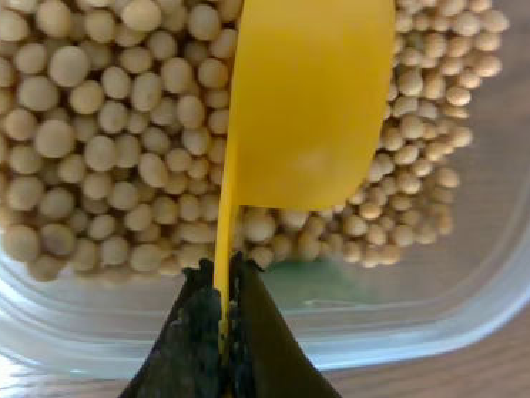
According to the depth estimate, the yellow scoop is 0.10 m from the camera.
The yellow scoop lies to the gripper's right.
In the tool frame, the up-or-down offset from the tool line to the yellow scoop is 0.05 m up.
